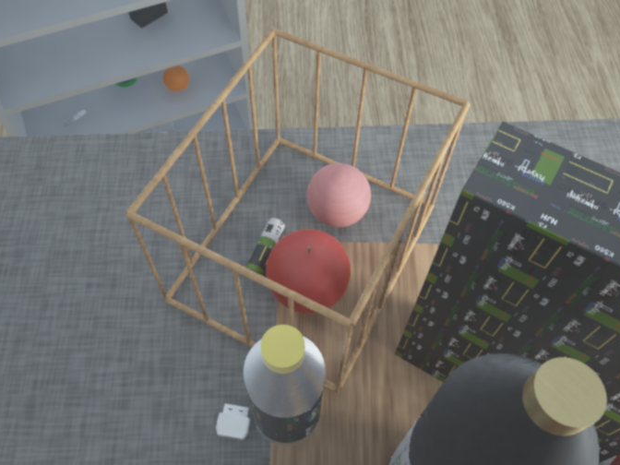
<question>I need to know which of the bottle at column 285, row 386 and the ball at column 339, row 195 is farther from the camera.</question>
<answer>The ball</answer>
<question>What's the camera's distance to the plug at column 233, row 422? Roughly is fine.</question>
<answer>Around 0.55 m</answer>
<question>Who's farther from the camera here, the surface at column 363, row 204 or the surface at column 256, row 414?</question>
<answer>The surface at column 363, row 204</answer>
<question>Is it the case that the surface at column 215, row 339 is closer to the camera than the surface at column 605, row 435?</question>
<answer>No</answer>
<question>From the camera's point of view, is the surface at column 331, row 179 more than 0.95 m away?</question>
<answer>No</answer>
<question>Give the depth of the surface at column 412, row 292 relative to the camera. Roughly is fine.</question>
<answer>Around 0.63 m</answer>
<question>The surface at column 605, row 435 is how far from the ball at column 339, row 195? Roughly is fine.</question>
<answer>Around 0.31 m</answer>
